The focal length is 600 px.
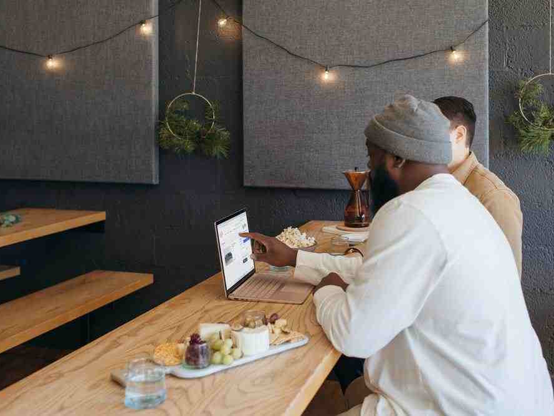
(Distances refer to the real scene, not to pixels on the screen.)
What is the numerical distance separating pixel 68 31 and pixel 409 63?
2.07 m

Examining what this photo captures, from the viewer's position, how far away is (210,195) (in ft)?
11.7

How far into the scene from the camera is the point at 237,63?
11.4 ft

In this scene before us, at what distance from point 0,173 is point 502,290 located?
3.41m

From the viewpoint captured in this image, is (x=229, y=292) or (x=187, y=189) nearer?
(x=229, y=292)

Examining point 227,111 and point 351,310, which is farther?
point 227,111

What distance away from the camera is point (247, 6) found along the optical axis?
3.36 m

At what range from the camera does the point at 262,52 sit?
334 cm

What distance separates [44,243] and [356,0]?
247 cm

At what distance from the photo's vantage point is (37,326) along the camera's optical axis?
2698 mm

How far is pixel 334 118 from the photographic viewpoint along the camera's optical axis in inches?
128

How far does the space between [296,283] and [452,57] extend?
5.49 feet

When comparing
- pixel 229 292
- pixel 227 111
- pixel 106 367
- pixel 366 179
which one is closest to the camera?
pixel 106 367

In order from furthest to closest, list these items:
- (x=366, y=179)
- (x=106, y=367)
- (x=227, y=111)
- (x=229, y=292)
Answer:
(x=227, y=111)
(x=366, y=179)
(x=229, y=292)
(x=106, y=367)

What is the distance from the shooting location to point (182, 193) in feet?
11.9

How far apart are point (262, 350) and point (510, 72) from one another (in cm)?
230

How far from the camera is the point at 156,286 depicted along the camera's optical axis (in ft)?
12.2

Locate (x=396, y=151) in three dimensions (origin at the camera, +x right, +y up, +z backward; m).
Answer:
(0.29, 0.14, -1.45)

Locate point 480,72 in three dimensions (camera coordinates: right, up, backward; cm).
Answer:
(103, 68, -302)

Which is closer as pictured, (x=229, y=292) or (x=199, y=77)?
(x=229, y=292)

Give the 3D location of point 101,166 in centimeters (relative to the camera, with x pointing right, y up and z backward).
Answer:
(-106, 25, -364)

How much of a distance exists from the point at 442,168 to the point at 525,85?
1.76 m

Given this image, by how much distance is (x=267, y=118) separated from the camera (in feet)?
11.0
